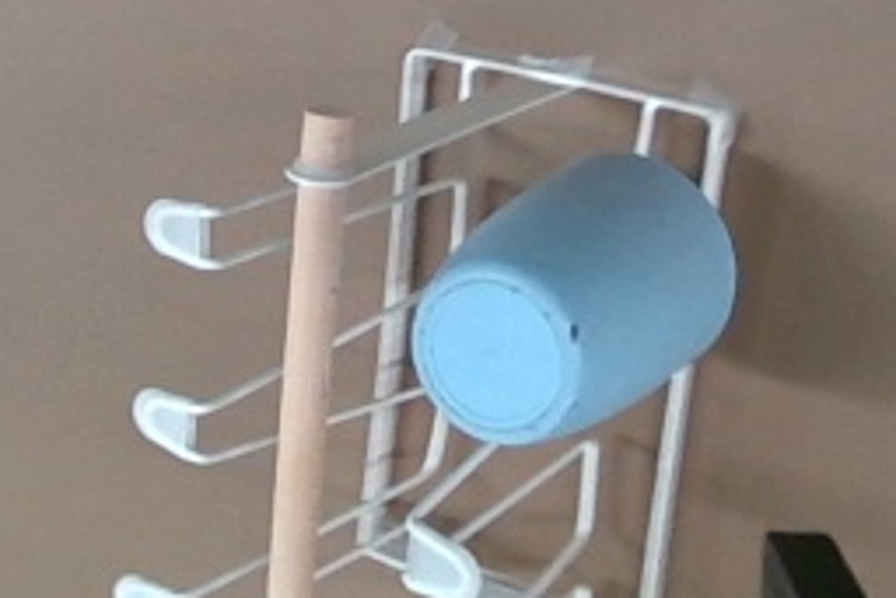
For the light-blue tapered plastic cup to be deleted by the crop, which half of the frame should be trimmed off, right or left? right
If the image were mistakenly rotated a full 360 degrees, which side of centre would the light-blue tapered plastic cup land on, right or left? right
